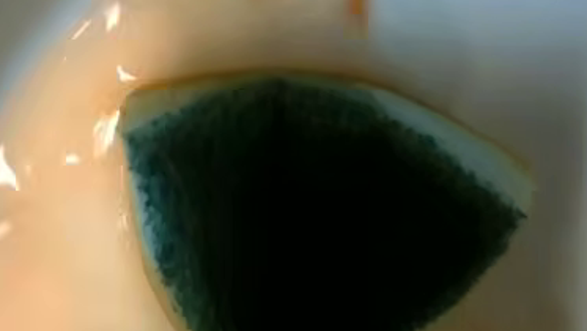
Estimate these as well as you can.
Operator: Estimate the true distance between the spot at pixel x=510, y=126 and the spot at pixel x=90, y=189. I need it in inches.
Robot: That's roughly 3.0 in.
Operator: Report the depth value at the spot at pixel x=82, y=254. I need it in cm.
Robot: Approximately 8.7 cm.
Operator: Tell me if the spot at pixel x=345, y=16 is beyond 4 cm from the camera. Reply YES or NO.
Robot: YES
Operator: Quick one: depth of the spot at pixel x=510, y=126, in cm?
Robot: 9.6 cm or so.
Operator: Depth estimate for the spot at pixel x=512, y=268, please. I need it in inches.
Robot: The camera is 4.3 in from the spot at pixel x=512, y=268.
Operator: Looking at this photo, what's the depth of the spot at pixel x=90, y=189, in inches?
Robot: Its depth is about 3.3 in.
